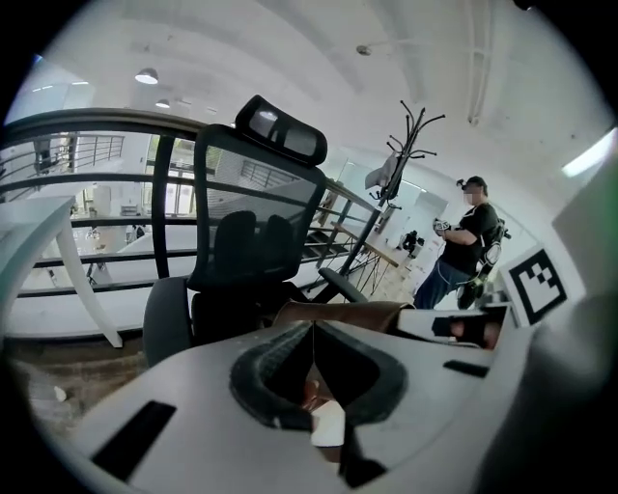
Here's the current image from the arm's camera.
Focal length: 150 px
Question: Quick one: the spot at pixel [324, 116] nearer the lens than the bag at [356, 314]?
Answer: No.

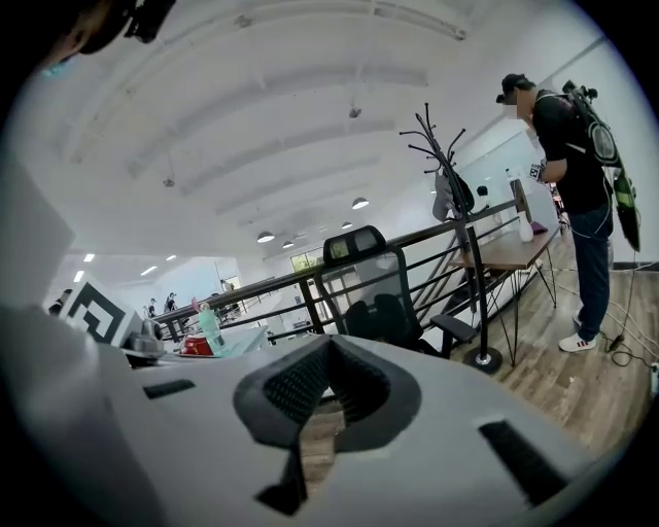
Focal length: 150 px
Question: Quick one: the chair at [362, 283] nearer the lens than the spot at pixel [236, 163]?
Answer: Yes.

